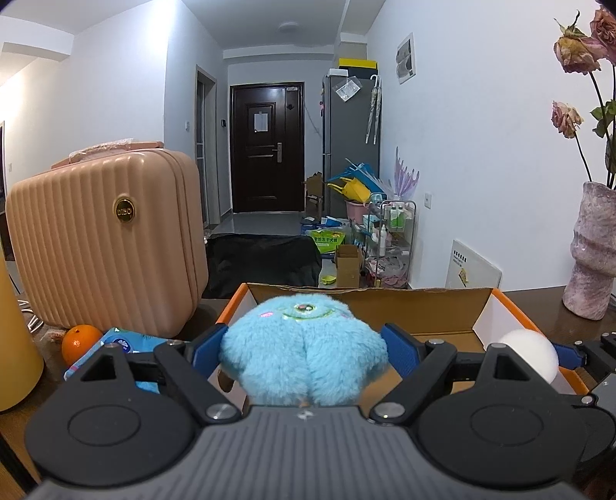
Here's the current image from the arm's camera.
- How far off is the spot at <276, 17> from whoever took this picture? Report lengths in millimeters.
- 2510mm
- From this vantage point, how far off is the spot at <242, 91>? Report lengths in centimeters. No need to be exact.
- 385cm
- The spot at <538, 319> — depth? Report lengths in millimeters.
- 353mm
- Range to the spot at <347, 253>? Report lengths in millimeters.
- 2195mm
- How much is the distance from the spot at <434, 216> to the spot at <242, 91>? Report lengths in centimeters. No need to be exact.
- 371cm
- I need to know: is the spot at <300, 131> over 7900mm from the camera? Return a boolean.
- false
